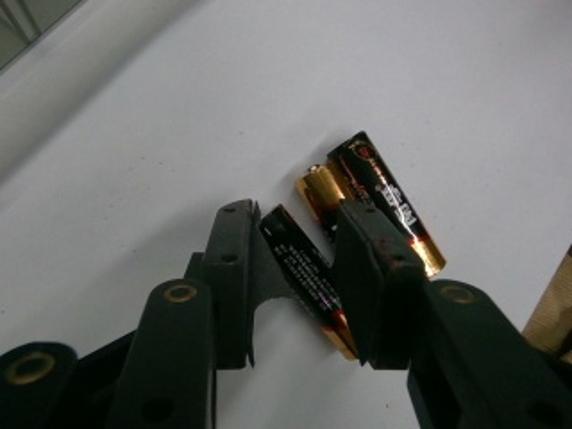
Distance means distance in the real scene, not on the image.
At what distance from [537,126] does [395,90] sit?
6.3 centimetres

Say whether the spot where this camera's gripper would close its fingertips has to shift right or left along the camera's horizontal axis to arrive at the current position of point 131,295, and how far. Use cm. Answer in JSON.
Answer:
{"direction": "left", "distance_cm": 4.5}

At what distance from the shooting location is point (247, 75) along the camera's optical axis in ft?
0.41

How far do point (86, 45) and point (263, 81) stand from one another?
5.4 cm

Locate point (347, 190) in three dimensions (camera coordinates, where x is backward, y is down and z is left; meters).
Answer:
(-0.117, -0.007, -0.018)

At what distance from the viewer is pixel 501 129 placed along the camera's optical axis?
0.15 meters

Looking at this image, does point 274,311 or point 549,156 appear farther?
point 549,156

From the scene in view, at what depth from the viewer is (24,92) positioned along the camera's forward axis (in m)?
0.10

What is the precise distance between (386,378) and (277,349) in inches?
1.49

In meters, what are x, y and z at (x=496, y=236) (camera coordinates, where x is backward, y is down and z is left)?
(-0.146, 0.008, -0.076)

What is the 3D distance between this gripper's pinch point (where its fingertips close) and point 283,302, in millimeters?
20

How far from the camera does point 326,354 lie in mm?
121

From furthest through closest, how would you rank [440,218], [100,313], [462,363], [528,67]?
[528,67]
[440,218]
[100,313]
[462,363]

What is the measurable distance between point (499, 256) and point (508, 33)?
0.291ft

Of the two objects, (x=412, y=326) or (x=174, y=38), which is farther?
(x=174, y=38)

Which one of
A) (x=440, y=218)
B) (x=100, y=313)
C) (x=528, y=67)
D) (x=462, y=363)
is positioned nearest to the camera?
(x=462, y=363)

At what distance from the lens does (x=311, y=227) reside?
12.4 cm

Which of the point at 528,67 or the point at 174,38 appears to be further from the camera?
the point at 528,67

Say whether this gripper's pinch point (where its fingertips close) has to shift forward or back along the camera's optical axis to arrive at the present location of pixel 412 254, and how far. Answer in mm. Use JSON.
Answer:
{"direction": "back", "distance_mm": 38}

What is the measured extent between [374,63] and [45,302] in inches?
5.06

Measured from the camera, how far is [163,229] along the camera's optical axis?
0.11 metres

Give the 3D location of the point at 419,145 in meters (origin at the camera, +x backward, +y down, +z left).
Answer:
(-0.140, -0.024, -0.047)

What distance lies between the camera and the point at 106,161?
0.11 meters

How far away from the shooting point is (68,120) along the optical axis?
4.16 inches

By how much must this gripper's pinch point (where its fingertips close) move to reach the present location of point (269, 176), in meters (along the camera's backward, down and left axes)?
(-0.008, -0.020, 0.007)

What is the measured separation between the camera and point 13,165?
0.328 feet

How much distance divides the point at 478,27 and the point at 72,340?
0.18 m
